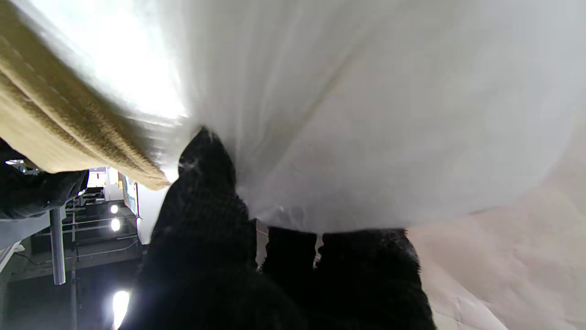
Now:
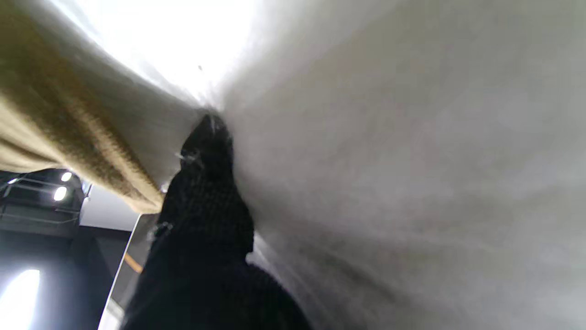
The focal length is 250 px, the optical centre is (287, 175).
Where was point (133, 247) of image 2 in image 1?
hidden
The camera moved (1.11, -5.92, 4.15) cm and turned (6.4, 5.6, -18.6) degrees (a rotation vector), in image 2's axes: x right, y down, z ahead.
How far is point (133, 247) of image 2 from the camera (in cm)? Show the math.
Same point in image 1: hidden, so can't triangulate
Estimated depth ~ 92.9 cm
